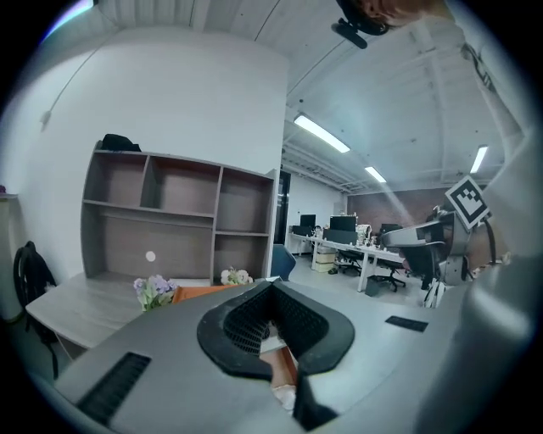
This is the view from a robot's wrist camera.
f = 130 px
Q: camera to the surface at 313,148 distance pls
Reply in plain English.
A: The range from the camera to the surface at 313,148 is 2.764 m.
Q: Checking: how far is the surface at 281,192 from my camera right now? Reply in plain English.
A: The surface at 281,192 lies at roughly 4.002 m from the camera.
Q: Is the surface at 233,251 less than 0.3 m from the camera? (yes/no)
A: No.
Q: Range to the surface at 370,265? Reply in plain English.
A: In camera coordinates, the surface at 370,265 has a depth of 3.166 m.
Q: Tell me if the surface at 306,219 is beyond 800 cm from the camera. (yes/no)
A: No.
